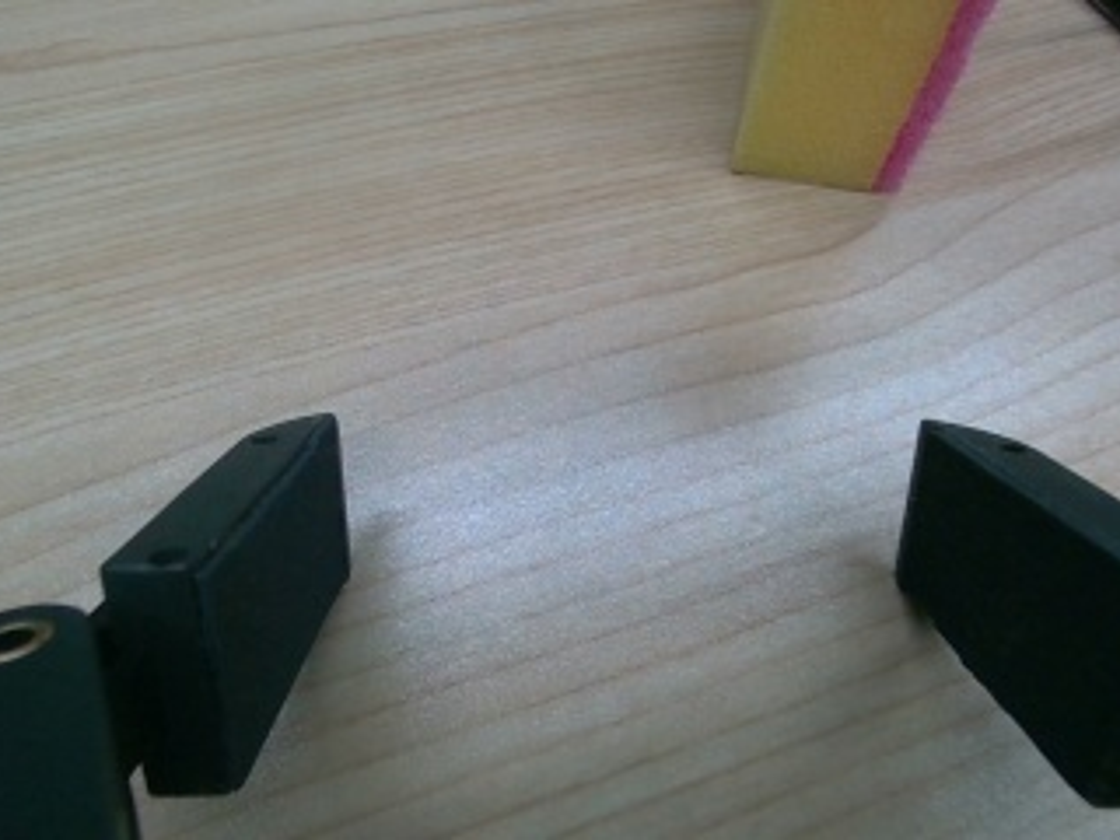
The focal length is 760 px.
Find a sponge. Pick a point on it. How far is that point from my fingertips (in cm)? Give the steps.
Where the fingertips would meet: pixel (614, 471), depth ≈ 11.4 cm
Sponge: pixel (838, 89), depth ≈ 12.2 cm
Ahead = object depth - fingertip depth = 12.2 - 11.4 = 0.8 cm
Right of the fingertips ≈ 3.7 cm
Down from the fingertips ≈ -6.1 cm
Total distance = sqrt(ahead^2 + right^2 + down^2) = sqrt(0.8^2 + 3.7^2 + (-6.1)^2) = 7.2 cm
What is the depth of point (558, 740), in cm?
9.4
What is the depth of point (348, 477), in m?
0.111
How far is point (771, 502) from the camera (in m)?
0.109
